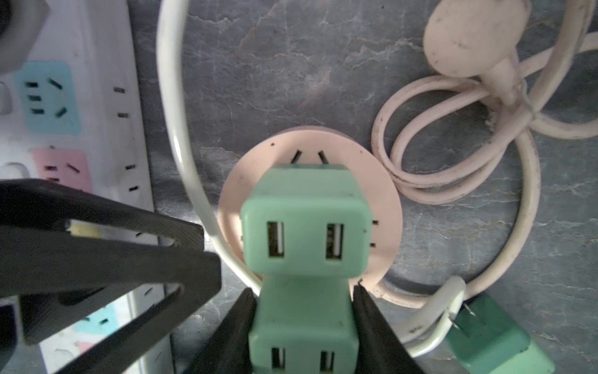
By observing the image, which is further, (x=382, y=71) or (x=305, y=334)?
(x=382, y=71)

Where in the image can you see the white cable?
(174,130)

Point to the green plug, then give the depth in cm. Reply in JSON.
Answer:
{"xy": [303, 239], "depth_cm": 6.6}

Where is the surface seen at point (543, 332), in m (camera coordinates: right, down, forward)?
(0.176, 0.101, 0.151)

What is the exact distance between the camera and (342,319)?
0.072 metres

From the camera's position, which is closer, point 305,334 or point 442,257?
point 305,334

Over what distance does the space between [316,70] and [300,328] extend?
0.123m

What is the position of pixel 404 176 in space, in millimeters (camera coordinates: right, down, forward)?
(63, -4, 125)

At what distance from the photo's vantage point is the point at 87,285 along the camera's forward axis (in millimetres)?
61

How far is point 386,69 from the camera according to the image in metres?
0.124

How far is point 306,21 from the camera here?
0.400 feet

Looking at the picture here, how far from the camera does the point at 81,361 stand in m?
0.060

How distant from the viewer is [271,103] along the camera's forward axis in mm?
133

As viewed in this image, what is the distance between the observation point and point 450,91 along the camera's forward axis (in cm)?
12.2

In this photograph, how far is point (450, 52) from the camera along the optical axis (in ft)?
0.309

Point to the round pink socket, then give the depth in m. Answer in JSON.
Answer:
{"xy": [385, 201], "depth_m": 0.106}

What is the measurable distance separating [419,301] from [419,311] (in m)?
0.024

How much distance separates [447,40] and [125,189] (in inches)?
7.24

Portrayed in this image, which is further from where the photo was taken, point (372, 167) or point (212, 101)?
point (212, 101)

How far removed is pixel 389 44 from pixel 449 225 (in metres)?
0.113
